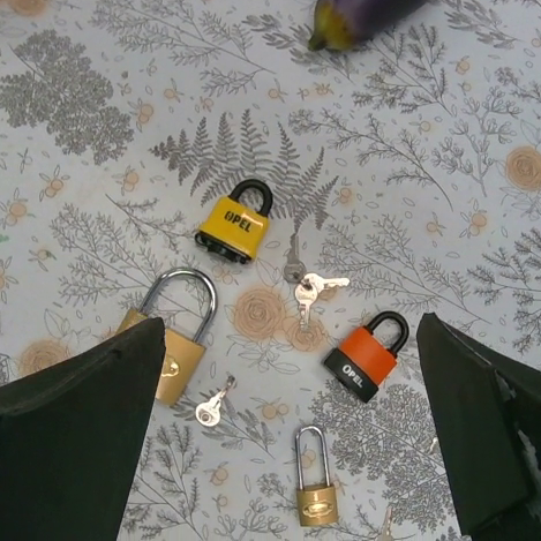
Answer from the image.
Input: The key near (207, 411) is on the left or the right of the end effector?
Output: Left.
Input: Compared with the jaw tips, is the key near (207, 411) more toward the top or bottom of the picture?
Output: Bottom.
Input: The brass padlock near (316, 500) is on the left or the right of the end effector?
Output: Right.
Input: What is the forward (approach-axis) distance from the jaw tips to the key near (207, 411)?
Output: 6.1 centimetres.
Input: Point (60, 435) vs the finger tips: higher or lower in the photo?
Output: Lower.
